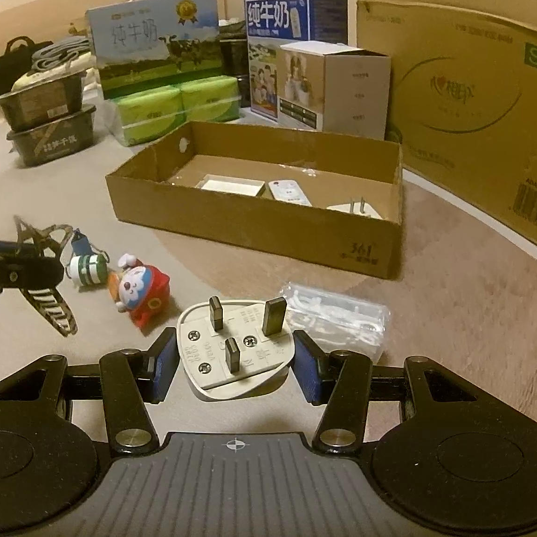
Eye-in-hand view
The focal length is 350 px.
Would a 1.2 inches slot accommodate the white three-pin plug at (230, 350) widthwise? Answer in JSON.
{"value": false}

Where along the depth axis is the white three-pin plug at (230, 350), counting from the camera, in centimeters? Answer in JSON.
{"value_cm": 11.8}

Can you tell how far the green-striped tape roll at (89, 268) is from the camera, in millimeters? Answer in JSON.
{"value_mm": 328}

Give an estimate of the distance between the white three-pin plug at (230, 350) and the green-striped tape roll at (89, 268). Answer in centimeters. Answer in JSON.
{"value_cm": 25.6}

